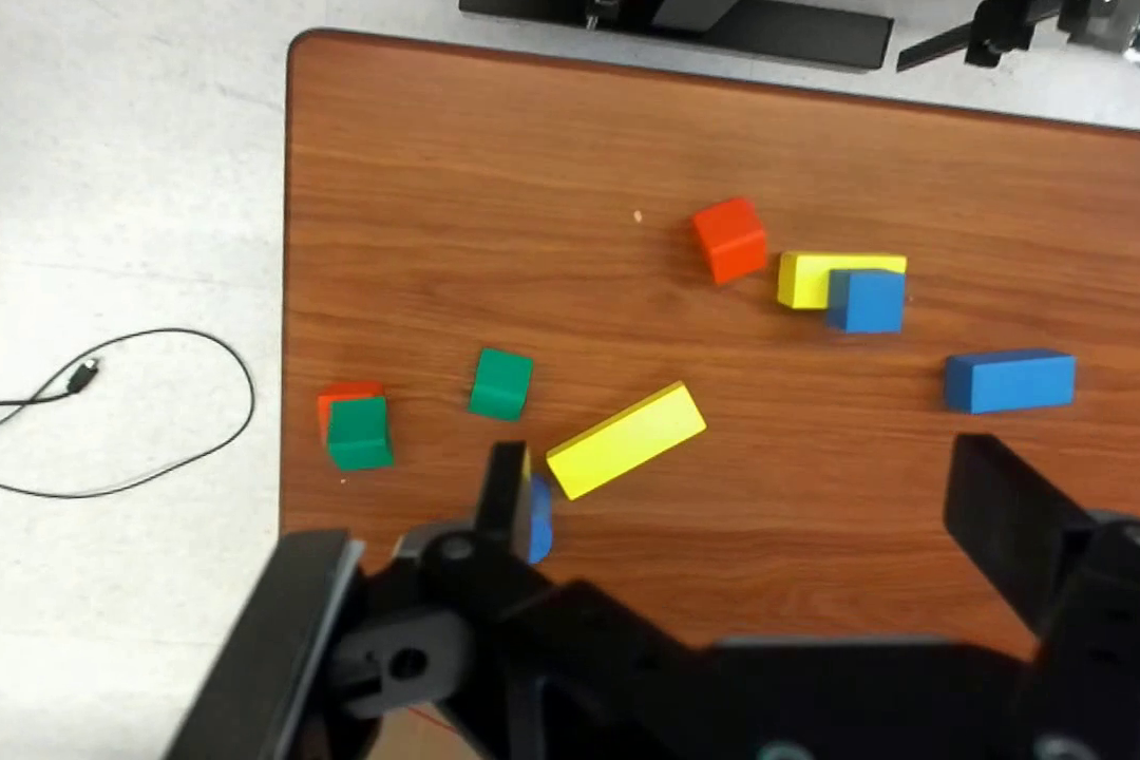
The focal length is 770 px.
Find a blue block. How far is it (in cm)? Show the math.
Position in the image: (1003, 381)
Edges: (1007, 352), (1012, 408)
Size in the image = √((1012 − 1007)² + (408 − 352)²) = 56 px
True size ≈ 3.3 cm
Depth = focal length × true size / size in the image = 770 × 3.3 / 56 = 45.4 cm
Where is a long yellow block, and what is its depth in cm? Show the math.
Position in the image: (613, 447)
Edges: (556, 478), (693, 404)
Size in the image = √((693 − 556)² + (478 − 404)²) = 156 px
True size ≈ 9.1 cm
Depth = focal length × true size / size in the image = 770 × 9.1 / 156 = 44.9 cm
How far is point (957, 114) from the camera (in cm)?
43.1
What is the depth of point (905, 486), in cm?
48.8
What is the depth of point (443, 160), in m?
0.417
